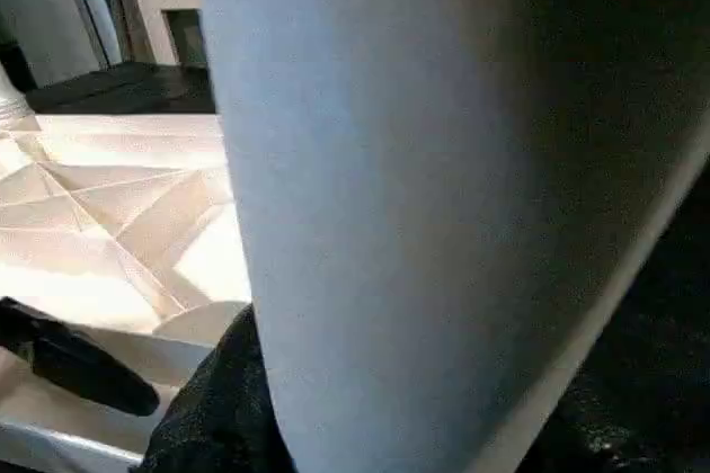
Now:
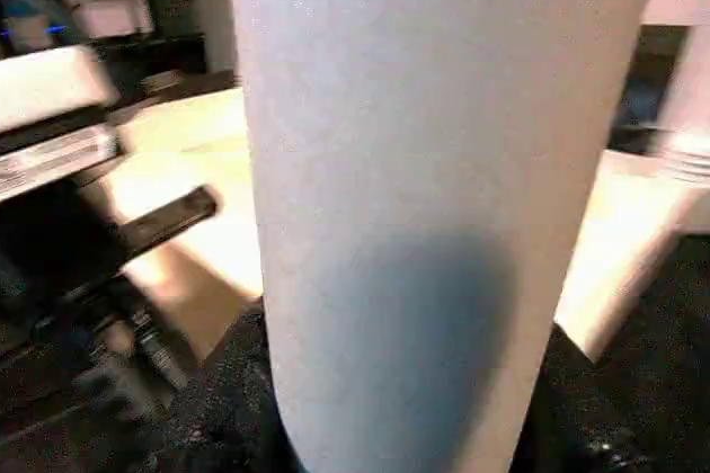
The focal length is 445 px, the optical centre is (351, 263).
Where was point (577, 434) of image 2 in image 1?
on the gripper
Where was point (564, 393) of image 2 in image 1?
on the gripper
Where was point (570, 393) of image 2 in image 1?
on the gripper
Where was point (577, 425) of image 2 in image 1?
on the gripper
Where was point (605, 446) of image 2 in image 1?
on the gripper
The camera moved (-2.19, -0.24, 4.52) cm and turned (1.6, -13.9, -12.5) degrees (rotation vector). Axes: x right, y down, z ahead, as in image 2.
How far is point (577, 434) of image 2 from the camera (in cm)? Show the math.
Match in image 1: it moves with the camera, so can't triangulate
Depth ≈ 6.3 cm
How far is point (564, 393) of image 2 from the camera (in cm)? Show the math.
Match in image 1: it moves with the camera, so can't triangulate
Depth ≈ 6.9 cm
